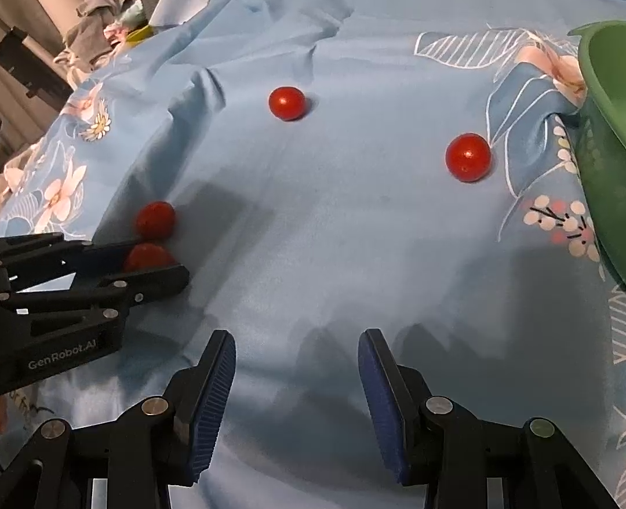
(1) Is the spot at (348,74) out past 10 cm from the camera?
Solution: Yes.
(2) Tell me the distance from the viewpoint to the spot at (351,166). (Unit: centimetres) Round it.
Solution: It's roughly 22 cm from the lens.
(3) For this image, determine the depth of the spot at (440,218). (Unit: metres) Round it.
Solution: 0.18 m.
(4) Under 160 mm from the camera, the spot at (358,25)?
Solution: No.
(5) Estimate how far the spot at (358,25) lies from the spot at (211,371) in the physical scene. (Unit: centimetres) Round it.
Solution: 35 cm
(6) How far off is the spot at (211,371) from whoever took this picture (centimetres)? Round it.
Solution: About 9 cm from the camera.
